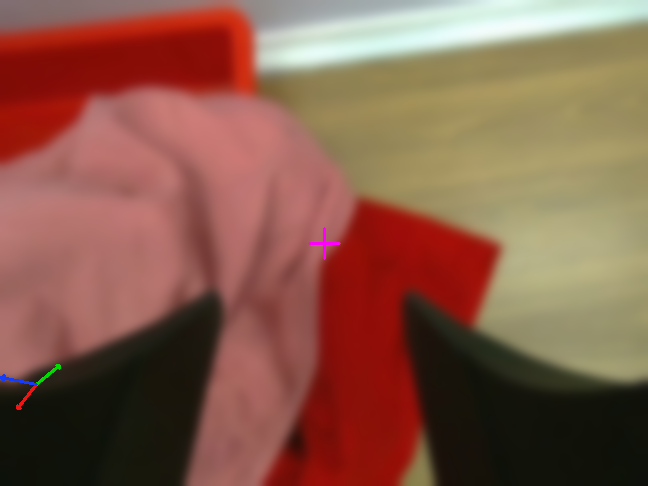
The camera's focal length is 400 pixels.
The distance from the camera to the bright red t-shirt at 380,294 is 12.7 inches.
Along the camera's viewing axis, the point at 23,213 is 7.2 inches out.
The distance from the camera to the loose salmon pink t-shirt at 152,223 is 7.2 inches.
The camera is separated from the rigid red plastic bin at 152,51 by 11.4 inches.
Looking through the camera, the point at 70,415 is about 2.4 inches away.
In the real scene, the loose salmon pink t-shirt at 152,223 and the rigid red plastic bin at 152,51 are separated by 7.0 inches, point to point.
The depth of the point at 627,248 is 12.3 inches.
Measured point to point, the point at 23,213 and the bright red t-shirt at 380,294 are 9.4 inches apart.
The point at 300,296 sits 8.8 inches from the camera.
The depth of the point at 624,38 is 12.6 inches.
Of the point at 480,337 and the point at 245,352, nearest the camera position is the point at 480,337.
